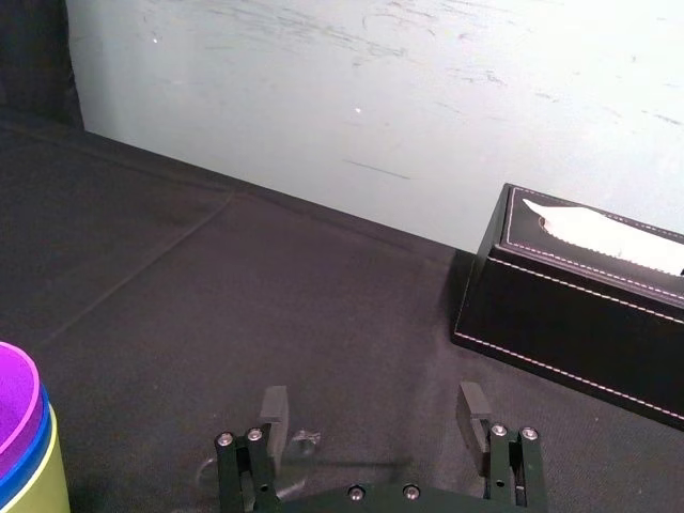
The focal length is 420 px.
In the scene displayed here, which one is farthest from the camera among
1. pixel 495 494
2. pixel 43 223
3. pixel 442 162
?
pixel 442 162

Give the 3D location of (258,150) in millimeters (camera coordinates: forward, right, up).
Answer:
(794, -166, 214)

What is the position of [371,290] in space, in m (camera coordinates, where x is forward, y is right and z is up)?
(0.379, 0.023, -0.024)

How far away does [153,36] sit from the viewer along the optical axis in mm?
754

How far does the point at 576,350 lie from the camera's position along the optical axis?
30.2 cm

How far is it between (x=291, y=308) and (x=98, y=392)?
5.68 inches

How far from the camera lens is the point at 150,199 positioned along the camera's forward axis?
0.444m

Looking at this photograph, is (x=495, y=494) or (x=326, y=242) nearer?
(x=495, y=494)

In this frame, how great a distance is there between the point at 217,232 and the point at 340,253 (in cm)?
12.3

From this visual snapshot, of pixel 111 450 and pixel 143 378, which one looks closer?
pixel 111 450

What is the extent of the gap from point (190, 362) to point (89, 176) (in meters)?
0.303

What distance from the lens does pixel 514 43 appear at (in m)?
0.565

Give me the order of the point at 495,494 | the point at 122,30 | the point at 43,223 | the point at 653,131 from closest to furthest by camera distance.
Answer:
the point at 495,494 < the point at 43,223 < the point at 653,131 < the point at 122,30

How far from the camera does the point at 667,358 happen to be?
280 mm

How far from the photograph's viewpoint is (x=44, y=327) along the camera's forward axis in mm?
287

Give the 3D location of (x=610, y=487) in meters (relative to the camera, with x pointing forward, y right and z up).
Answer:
(0.257, 0.163, -0.138)

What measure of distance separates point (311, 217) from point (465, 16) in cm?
36.5

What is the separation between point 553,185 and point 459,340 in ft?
1.370

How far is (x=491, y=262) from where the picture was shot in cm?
29.1

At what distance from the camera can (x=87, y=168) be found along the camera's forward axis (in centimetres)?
47.8

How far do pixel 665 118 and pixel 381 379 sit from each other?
1.773 ft

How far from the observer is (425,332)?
13.58 inches

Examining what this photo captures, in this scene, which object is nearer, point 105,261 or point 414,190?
point 105,261
